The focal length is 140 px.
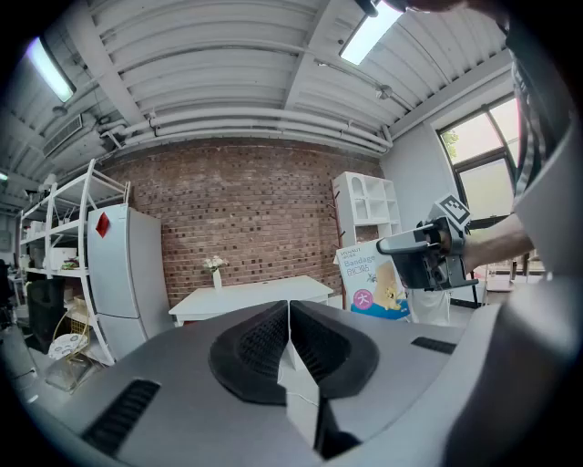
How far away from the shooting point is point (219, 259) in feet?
4.180

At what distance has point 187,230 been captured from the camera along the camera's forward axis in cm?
129.3

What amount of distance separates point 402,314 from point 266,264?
143.1 centimetres

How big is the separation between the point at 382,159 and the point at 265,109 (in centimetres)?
234.3

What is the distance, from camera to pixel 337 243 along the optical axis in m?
1.798

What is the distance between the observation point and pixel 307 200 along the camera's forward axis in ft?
5.663

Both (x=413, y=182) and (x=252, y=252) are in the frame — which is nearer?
(x=252, y=252)

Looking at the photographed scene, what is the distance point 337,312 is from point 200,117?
1937 millimetres

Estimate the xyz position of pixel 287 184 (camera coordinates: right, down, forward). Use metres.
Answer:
(-0.022, -0.623, 1.667)

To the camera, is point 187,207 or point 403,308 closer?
point 403,308

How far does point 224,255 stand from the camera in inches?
54.69

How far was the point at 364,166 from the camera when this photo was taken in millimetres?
2154

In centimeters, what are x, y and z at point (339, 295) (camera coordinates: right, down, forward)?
(68.9, 83.3, 174.8)

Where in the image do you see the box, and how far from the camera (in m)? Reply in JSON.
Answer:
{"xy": [372, 285], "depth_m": 0.183}

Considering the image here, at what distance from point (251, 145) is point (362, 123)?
1.831 metres

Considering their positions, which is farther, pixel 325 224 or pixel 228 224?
pixel 325 224

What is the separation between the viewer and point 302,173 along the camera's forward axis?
174.9 centimetres

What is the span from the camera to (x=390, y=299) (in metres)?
0.169
